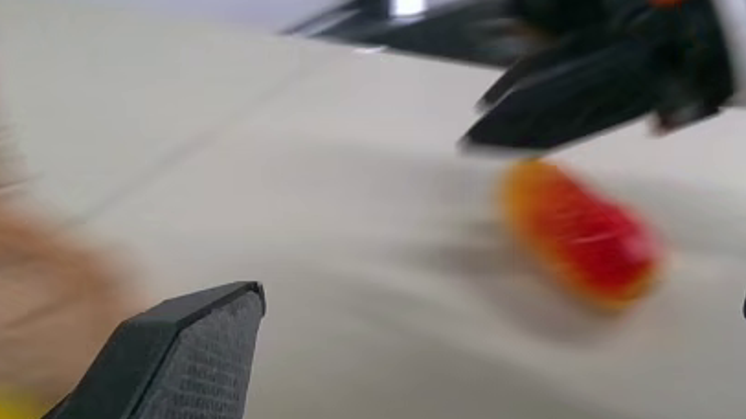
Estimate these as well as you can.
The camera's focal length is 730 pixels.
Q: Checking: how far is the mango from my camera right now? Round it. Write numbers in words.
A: thirteen inches
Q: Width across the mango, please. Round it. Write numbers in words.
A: two inches
